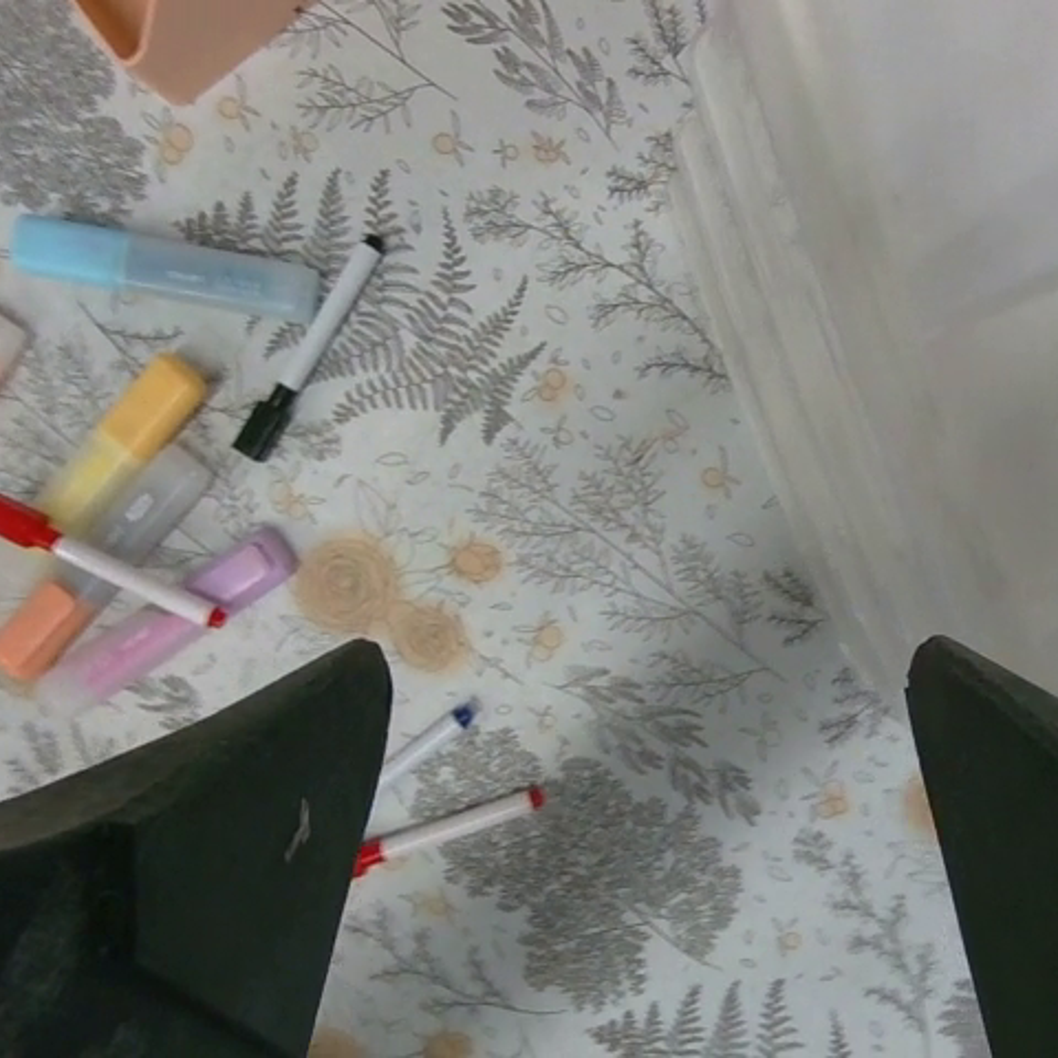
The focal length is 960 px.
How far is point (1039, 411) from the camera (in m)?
0.196
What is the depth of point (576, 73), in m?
0.392
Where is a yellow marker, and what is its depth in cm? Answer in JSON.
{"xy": [146, 417], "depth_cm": 38.0}
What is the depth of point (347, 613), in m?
0.407
